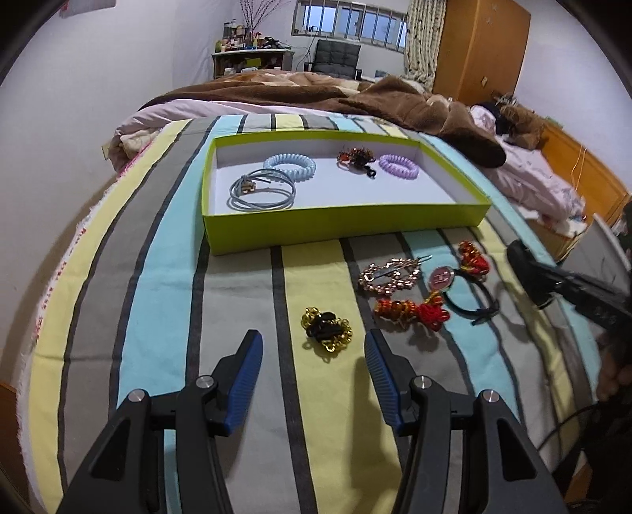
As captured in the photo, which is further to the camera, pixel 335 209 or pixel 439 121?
pixel 439 121

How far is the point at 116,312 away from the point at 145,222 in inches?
3.52

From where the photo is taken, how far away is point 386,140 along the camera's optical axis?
0.281 metres

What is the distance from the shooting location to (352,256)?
17.5 centimetres

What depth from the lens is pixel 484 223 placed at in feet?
0.782

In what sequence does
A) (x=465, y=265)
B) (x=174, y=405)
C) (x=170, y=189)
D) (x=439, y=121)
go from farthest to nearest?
(x=439, y=121), (x=170, y=189), (x=465, y=265), (x=174, y=405)

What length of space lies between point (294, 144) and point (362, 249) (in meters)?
0.161

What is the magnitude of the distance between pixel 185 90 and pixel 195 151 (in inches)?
20.86

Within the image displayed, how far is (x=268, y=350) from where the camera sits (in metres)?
0.125

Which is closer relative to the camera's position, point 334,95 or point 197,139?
point 197,139

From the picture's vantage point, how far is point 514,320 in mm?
152

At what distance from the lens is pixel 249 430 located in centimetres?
9.6

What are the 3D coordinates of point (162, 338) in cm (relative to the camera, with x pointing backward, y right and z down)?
(-11.8, -8.6, 3.8)

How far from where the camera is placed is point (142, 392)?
61 millimetres

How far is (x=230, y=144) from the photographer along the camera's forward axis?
9.11 inches

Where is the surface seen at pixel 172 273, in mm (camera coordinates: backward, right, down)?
(-145, -95, 1)

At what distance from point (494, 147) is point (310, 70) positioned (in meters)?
2.256

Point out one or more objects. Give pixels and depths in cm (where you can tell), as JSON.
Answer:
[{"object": "lilac spiral hair tie", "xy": [398, 166]}, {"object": "striped bedspread", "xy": [166, 285], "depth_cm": 13.9}, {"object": "shallow lime-green cardboard tray", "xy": [343, 227], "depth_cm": 17.3}, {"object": "gold-and-black chain scrunchie", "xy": [326, 333]}, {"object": "pale blue spiral hair tie", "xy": [290, 166]}, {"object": "red-and-orange knotted cord", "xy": [411, 312]}]
